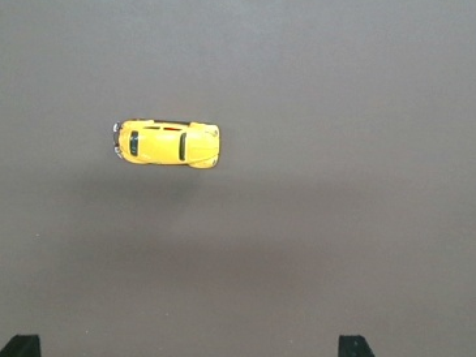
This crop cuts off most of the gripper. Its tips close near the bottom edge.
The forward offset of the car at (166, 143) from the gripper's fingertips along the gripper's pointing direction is 14.1 inches.
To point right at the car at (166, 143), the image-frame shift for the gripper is up.
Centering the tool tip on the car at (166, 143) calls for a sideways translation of 1.9 inches to the left.
